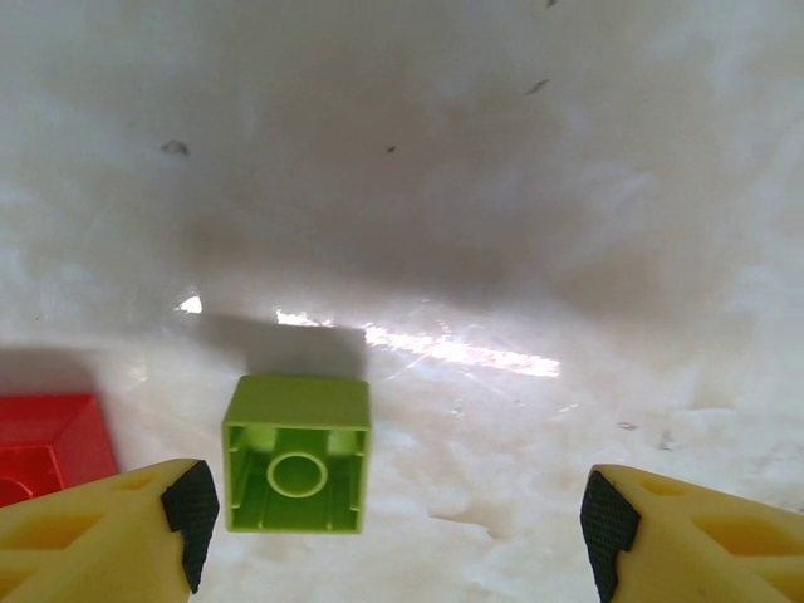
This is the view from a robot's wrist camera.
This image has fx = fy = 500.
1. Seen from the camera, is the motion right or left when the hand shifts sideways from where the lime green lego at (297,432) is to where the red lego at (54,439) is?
left
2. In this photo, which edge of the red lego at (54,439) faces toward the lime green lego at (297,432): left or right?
right
